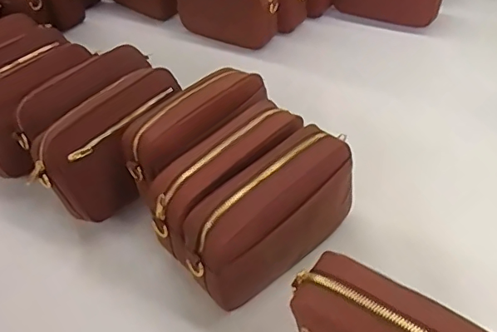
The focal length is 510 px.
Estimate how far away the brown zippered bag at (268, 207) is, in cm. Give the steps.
Endpoints: (191, 275), (350, 149)
Physical span ≈ 20.9 cm
Apparent span = √((350 − 191)² + (275 − 149)²) = 203 px
Distance = focal length × physical span ÷ apparent span = 510 × 20.9 ÷ 203 = 52.5 cm
